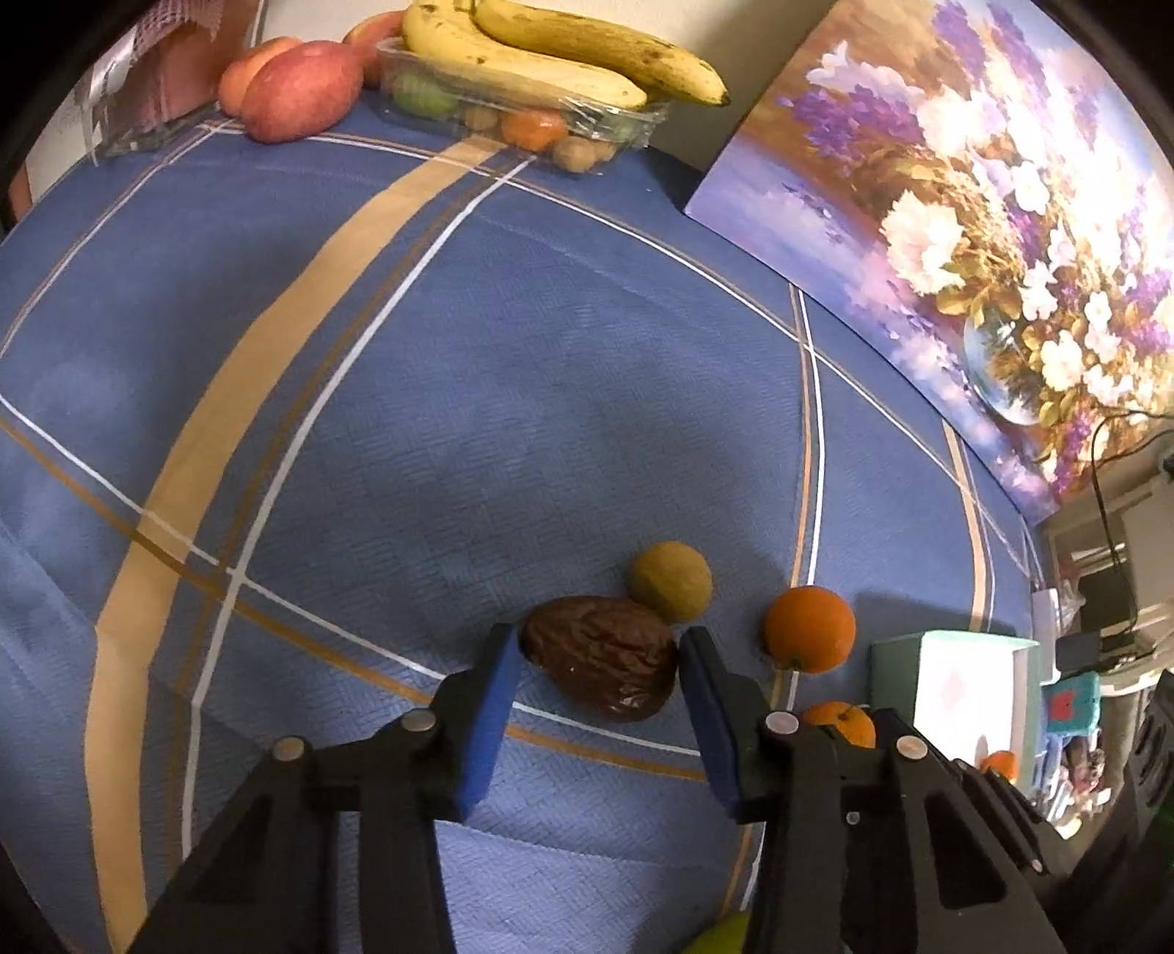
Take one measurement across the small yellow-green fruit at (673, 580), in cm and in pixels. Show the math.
Physical size ≈ 2.9 cm
Opposite edges: (636, 554), (709, 605)
Apparent size = √((709 - 636)² + (605 - 554)²) = 89 px
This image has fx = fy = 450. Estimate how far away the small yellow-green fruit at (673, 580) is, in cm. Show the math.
Depth = focal length · physical size / apparent size = 450 · 2.9 / 89 = 14.7 cm
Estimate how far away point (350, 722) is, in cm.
10.1
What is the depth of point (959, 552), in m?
0.25
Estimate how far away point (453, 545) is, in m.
0.13
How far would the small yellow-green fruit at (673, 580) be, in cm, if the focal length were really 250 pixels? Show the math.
Depth = focal length · physical size / apparent size = 250 · 2.9 / 89 = 8.1 cm
